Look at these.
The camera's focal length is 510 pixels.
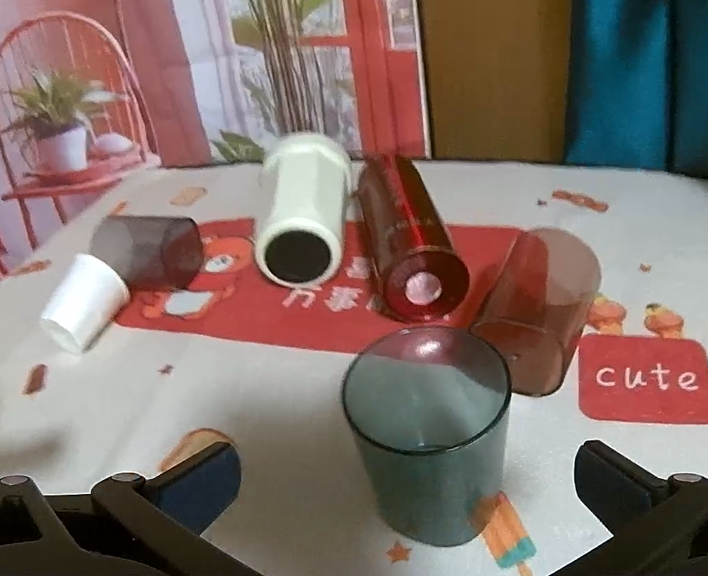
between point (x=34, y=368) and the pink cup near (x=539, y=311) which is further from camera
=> point (x=34, y=368)
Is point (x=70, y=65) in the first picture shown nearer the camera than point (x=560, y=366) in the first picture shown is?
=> no
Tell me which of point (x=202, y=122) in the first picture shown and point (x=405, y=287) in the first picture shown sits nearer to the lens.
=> point (x=405, y=287) in the first picture shown
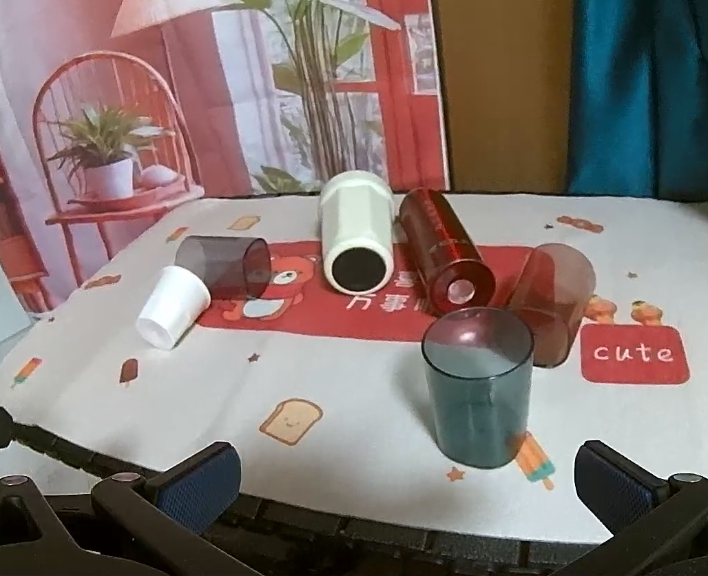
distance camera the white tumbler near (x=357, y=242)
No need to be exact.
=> 19 inches
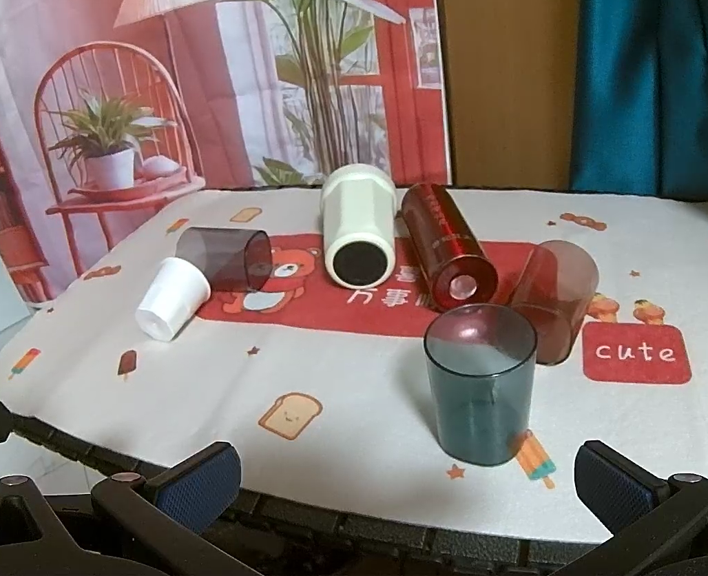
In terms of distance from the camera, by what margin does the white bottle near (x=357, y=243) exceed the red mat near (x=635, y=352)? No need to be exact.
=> 4 inches
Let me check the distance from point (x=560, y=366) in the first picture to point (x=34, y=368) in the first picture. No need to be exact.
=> 17 inches
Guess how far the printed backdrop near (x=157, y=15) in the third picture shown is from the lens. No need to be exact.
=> 33 inches
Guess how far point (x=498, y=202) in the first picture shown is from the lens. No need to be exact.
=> 19 inches
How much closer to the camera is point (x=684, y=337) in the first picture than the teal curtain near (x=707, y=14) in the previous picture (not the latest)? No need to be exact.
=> 3 inches
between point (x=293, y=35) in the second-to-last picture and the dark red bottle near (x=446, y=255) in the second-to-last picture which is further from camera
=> point (x=293, y=35) in the second-to-last picture
